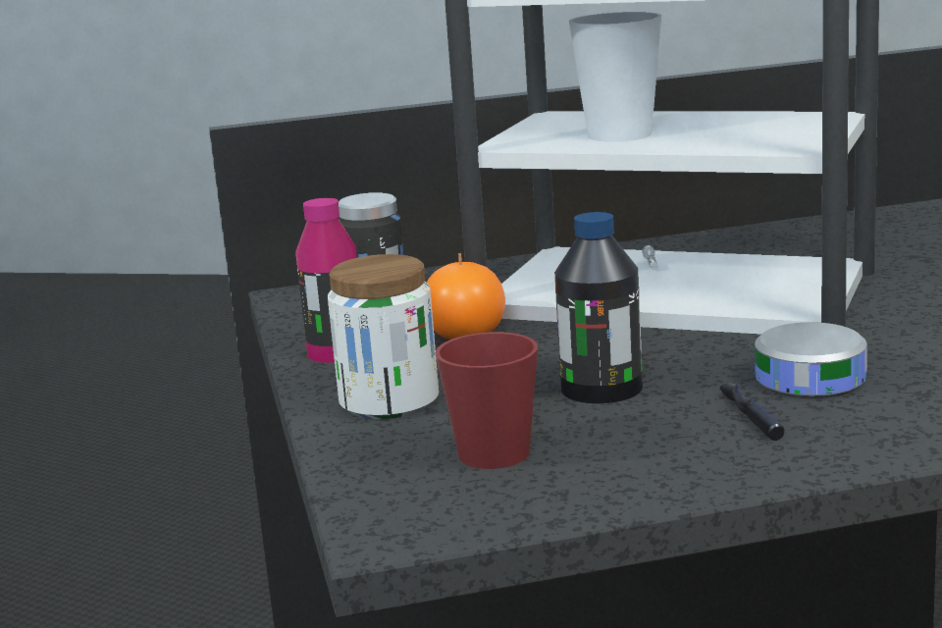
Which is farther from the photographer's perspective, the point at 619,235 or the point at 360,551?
the point at 619,235

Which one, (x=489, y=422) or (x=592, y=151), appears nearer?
(x=489, y=422)

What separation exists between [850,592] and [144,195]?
11.090 feet

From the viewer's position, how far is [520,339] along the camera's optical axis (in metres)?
1.034

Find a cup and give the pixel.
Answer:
(617, 73)

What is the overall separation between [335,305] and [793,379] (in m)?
0.353

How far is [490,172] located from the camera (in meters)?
1.744

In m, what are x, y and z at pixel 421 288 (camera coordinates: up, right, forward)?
(0.019, -0.038, 1.106)

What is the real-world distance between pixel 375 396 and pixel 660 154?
13.00 inches

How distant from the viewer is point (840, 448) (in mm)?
1005

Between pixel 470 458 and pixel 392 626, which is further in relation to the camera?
pixel 392 626

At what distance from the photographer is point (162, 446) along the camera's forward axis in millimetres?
3499

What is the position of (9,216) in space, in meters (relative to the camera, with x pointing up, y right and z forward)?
(0.344, -1.625, 5.054)

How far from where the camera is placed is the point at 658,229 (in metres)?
1.816

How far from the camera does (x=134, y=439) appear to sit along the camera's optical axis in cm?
356.0

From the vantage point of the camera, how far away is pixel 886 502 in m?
0.958

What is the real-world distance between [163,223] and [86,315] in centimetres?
48.8

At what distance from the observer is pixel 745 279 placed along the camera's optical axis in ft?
4.409
